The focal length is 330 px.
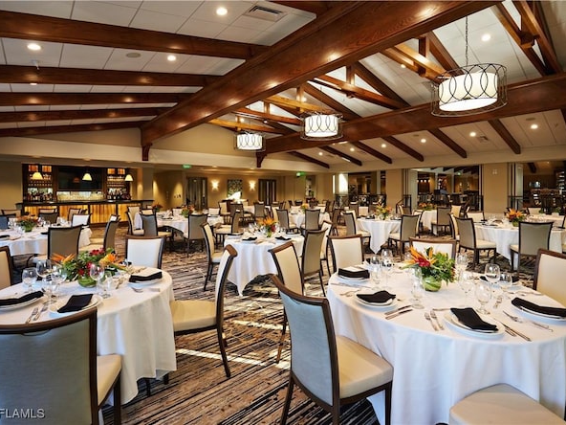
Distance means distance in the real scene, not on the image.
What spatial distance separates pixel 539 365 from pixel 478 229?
5.44 m

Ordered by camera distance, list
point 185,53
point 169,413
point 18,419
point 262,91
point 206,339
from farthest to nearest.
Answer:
1. point 262,91
2. point 185,53
3. point 206,339
4. point 169,413
5. point 18,419

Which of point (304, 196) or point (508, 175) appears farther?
point (304, 196)

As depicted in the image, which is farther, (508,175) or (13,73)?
(508,175)

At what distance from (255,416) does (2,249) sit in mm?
2646

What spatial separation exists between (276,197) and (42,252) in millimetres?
15006

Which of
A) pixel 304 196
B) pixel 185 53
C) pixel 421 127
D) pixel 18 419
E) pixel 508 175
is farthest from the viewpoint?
pixel 304 196

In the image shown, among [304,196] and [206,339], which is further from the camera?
[304,196]

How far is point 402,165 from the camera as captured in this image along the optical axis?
46.4ft

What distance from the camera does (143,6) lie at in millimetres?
3299

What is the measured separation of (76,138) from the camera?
9.53 m

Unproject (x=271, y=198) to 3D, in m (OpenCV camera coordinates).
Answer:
(-0.71, -0.82, 19.43)

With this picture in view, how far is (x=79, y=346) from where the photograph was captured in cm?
145

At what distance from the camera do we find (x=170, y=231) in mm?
8630

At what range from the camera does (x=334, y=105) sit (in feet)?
33.3

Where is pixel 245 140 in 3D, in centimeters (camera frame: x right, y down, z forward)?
(-89, -170, 771)

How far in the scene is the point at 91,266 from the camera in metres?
2.28

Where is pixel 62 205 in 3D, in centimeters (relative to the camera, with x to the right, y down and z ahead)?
(-788, -25, 1169)

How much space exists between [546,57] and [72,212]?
36.3 ft

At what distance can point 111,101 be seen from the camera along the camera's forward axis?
644 centimetres

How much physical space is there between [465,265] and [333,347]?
4.72 feet

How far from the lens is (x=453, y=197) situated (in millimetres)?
16569

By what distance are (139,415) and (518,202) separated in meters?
13.8
